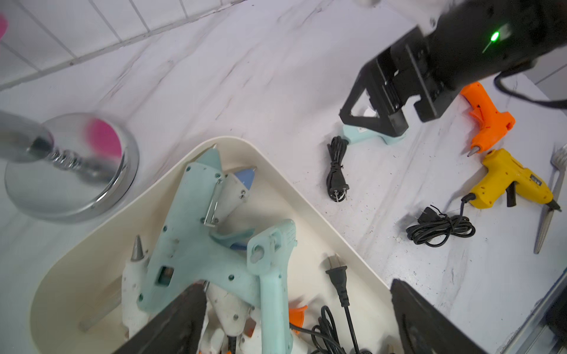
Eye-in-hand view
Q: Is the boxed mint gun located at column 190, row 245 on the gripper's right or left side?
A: I'd say left.
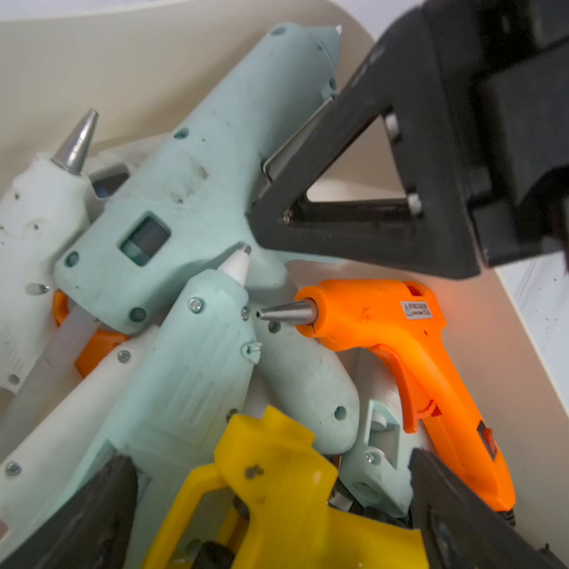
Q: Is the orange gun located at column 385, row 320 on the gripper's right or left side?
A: I'd say right.
